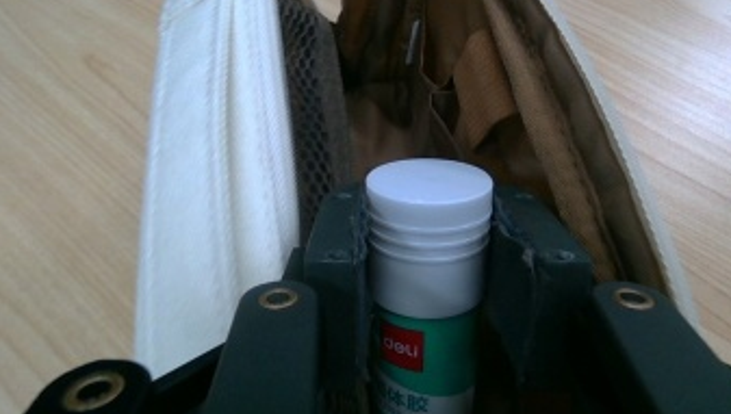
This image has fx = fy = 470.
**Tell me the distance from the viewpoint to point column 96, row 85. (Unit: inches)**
It's about 9.2 inches away.

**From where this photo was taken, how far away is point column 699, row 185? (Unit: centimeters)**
Somewhere near 19.4 centimeters.

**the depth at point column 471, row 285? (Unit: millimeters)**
It's roughly 91 millimeters from the lens.

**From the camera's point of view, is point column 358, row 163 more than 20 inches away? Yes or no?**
no

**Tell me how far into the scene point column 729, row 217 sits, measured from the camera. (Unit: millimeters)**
It's 187 millimeters away.

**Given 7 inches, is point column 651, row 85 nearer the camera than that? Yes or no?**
no

